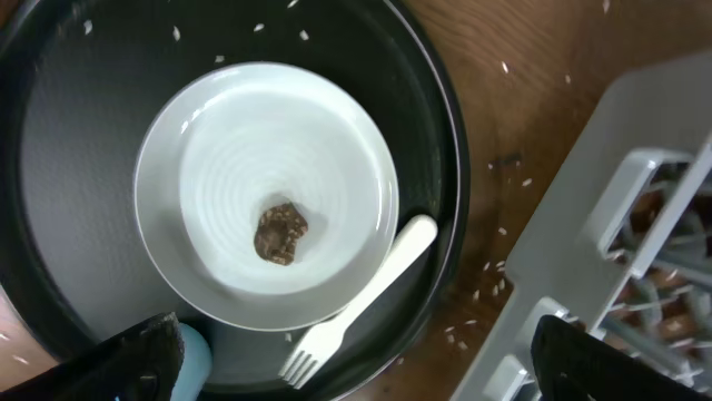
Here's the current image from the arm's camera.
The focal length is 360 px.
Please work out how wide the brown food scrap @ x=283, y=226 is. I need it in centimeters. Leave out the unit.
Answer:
2.9
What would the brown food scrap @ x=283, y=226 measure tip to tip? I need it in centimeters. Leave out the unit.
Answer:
4.3
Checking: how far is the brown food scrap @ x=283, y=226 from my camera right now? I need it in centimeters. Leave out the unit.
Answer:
25.4
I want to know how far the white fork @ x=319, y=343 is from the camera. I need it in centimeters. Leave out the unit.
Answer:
27.2
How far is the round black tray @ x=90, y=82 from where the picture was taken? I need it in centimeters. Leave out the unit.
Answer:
26.8
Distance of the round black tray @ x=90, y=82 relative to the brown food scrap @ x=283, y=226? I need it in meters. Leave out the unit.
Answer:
0.183
